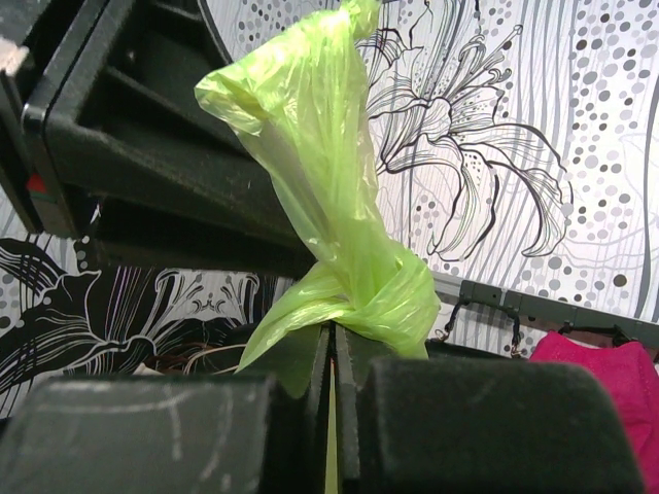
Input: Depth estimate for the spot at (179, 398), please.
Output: Somewhere near 3.3 centimeters.
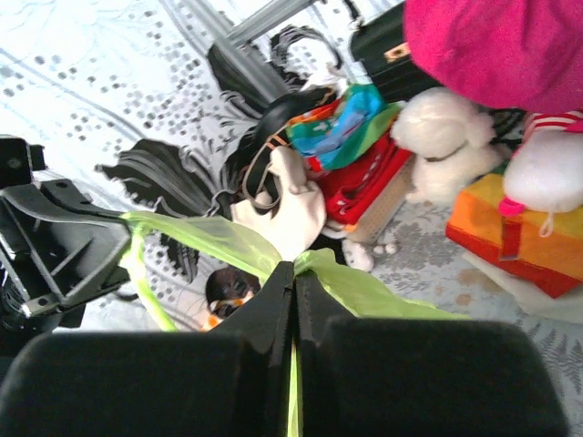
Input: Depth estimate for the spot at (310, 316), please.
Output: Somewhere near 8.7 centimeters.
